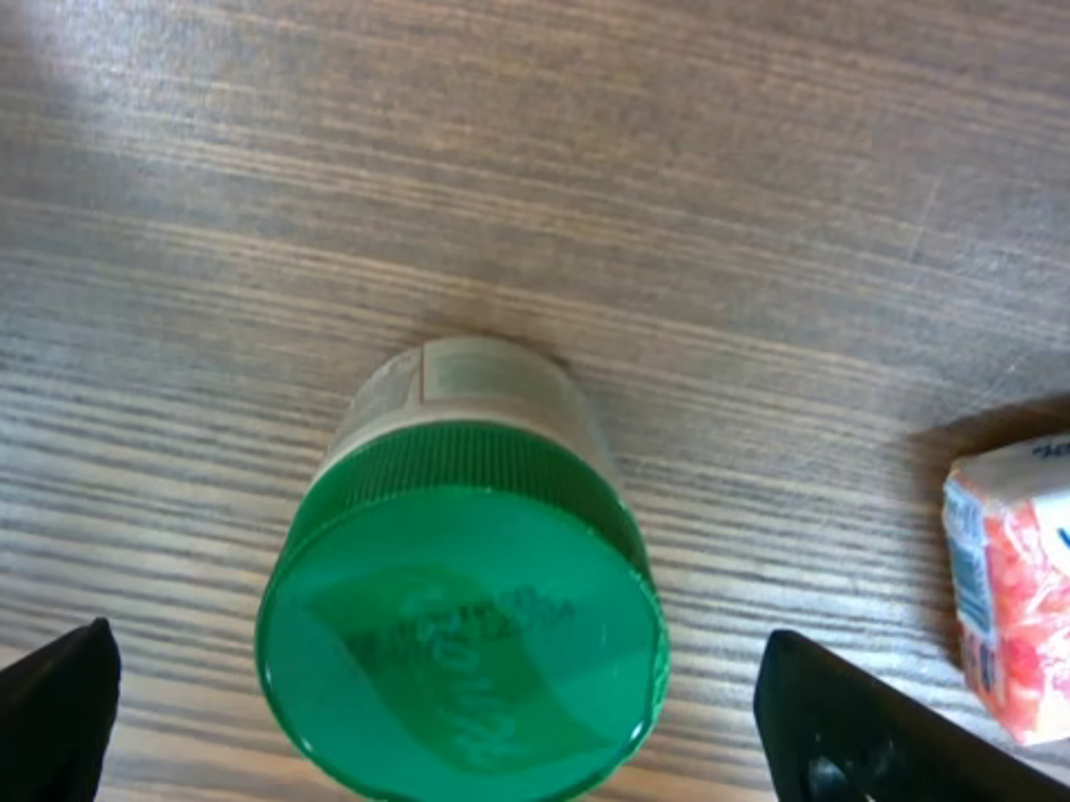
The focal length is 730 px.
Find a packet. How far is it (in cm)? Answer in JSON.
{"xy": [1051, 500], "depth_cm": 16.0}
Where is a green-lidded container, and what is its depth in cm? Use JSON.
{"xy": [467, 656], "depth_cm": 11.1}
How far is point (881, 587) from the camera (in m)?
0.198
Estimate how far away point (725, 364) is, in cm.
17.9
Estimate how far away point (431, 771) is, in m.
0.118
